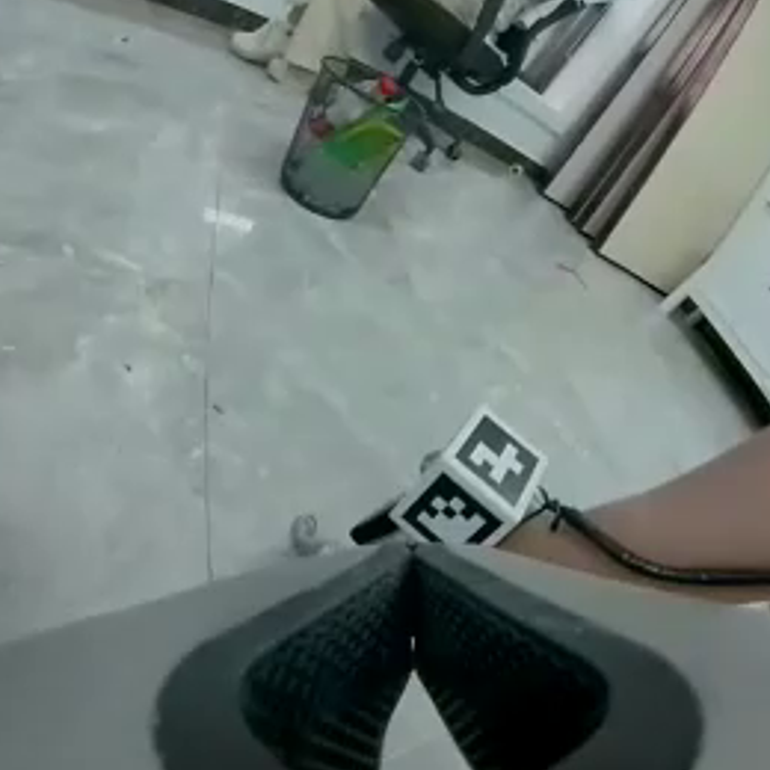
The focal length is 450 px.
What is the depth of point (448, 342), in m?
0.867
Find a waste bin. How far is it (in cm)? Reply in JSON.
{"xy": [356, 119], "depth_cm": 79.8}
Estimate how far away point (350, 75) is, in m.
0.788
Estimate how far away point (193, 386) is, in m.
0.495
